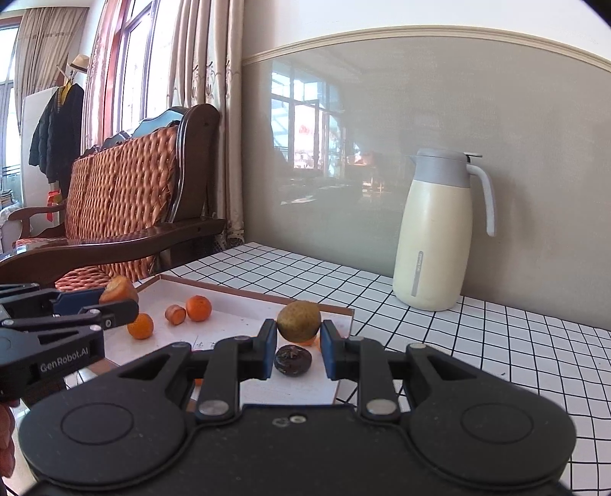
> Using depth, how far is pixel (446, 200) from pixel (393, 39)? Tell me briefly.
About 0.410 m, straight-line.
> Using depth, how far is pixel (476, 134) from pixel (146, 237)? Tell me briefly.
About 0.761 m, straight-line.
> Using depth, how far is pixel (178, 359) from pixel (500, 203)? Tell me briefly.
About 0.600 m, straight-line.
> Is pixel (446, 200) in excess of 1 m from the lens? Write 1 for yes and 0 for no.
0
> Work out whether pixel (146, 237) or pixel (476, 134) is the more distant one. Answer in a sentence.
The more distant is pixel (146, 237).
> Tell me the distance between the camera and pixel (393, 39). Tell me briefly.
Close to 0.477 m.
